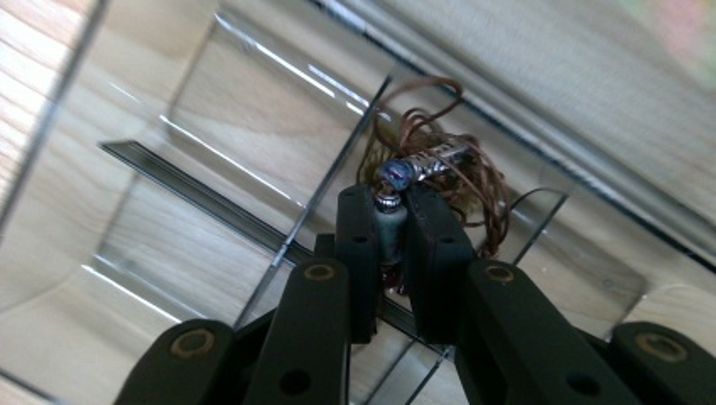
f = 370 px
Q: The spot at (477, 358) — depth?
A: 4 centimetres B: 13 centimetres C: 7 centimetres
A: C: 7 centimetres
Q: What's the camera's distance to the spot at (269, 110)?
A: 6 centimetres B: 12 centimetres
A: B: 12 centimetres
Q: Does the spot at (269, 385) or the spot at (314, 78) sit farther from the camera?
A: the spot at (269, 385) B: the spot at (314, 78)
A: B: the spot at (314, 78)
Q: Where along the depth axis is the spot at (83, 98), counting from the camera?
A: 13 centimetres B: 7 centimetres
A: A: 13 centimetres
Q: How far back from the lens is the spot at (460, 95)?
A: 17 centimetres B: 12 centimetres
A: B: 12 centimetres
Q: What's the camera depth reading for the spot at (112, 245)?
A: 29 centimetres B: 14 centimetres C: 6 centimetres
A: B: 14 centimetres
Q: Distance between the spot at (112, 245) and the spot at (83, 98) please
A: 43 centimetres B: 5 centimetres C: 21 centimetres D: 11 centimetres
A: B: 5 centimetres
